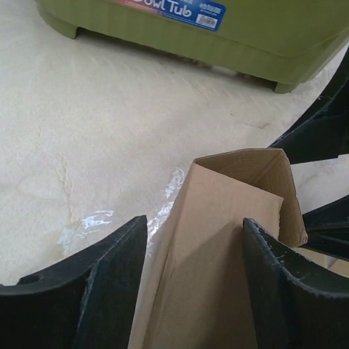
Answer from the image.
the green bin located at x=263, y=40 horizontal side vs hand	right
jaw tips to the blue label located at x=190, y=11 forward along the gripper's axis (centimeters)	19.9
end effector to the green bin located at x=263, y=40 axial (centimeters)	20.5
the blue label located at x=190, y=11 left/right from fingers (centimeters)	left 0.8
